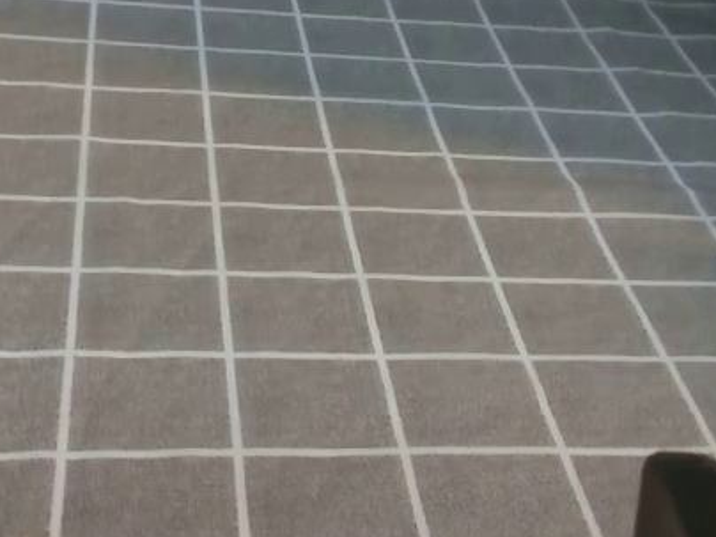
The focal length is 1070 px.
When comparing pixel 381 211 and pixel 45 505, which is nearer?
pixel 45 505

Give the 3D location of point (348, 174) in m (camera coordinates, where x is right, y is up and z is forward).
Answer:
(-0.004, 0.038, 0.432)

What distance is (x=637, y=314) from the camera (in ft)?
1.29

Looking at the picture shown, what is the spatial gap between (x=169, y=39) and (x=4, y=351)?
21.4cm

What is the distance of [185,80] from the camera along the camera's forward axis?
0.47 meters

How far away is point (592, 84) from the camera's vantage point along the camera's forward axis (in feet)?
1.75

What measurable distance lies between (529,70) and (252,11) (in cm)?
14.0

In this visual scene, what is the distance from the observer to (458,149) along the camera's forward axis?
1.521 ft

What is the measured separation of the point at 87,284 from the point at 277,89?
0.516 feet

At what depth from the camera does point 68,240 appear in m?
0.37

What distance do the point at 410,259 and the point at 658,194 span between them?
129 millimetres

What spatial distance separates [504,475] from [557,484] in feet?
0.05

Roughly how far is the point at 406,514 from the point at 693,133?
0.922 ft

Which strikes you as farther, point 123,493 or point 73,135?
point 73,135

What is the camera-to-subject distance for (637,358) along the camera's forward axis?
375 mm

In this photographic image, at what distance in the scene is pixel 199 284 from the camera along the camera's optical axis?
1.194 feet

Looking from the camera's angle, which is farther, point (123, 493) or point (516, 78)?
point (516, 78)

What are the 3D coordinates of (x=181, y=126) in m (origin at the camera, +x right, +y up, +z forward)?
(-0.073, 0.059, 0.437)

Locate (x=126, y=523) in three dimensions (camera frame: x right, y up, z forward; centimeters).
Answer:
(-6.2, -6.8, 28.5)

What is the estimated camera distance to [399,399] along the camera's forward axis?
0.34 m

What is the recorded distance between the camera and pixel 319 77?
491 millimetres
